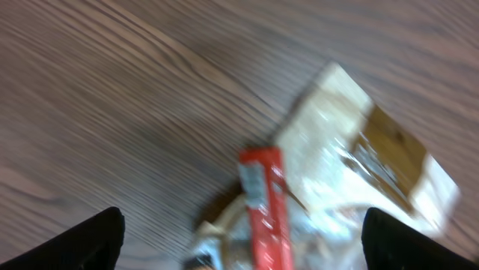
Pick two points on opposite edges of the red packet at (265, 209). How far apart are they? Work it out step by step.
True size ≈ 2.9 cm
Edges: (248, 212), (286, 206)
Size in the image = √((286 - 248)² + (212 - 206)²) = 38 px
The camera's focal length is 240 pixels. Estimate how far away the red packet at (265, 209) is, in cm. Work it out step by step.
Distance from the camera = focal length × true size / size in the image = 240 × 2.9 / 38 = 18.3 cm
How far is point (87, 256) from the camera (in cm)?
7.5
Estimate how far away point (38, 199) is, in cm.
20.3
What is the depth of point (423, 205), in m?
0.189
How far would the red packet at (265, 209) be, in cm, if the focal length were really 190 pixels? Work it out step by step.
Distance from the camera = focal length × true size / size in the image = 190 × 2.9 / 38 = 14.5 cm
